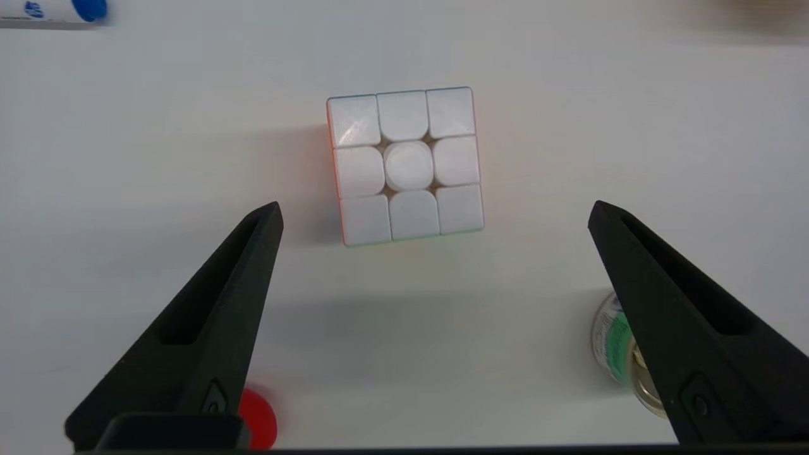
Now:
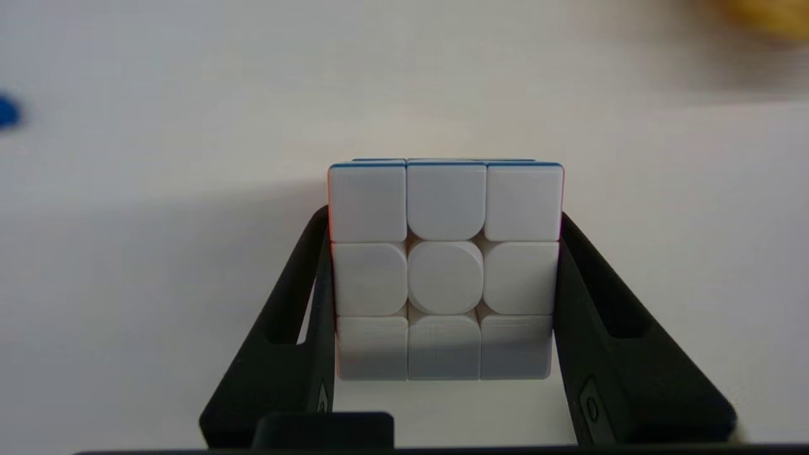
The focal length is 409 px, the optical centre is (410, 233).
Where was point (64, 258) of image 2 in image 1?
[141, 147]
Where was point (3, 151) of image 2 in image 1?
[94, 46]
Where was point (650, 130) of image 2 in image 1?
[668, 68]
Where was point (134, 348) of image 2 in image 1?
[200, 236]
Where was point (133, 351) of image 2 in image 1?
[199, 238]
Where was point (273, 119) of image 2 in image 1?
[337, 33]
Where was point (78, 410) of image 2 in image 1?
[147, 290]
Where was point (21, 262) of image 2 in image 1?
[103, 149]
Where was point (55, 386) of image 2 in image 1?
[128, 266]
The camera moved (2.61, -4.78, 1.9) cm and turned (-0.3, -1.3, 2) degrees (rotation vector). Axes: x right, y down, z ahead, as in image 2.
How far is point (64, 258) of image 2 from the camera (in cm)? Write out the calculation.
In image 1: (141, 147)
Lens distortion: small
Corrected for the turn = (141, 147) rotated by (0.3, 1.3, -2) degrees = (151, 155)
Disparity in y = 155 − 258 = -103 px
Pixels from centre = 155 − 233 = -78 px
Depth = (focal length × move down − pixels from centre × move ahead) ÷ disparity = (409 × (-4.78) − (-78) × 1.9) ÷ (-103) = (-1955.02 − (-148.2)) ÷ (-103) = -1806.82 ÷ (-103) = 17.5 cm
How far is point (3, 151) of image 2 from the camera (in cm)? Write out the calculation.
In image 1: (94, 46)
Lens distortion: small
Corrected for the turn = (94, 46) rotated by (0.3, 1.3, -2) degrees = (102, 57)
Disparity in x = 102 − 3 = 99 px
Pixels from centre = 102 − 410 = -308 px
Depth = (focal length × move right − pixels from centre × move ahead) ÷ disparity = (409 × 2.61 − (-308) × 1.9) ÷ 99 = (1067.49 − (-585.2)) ÷ 99 = 1652.69 ÷ 99 = 16.7 cm
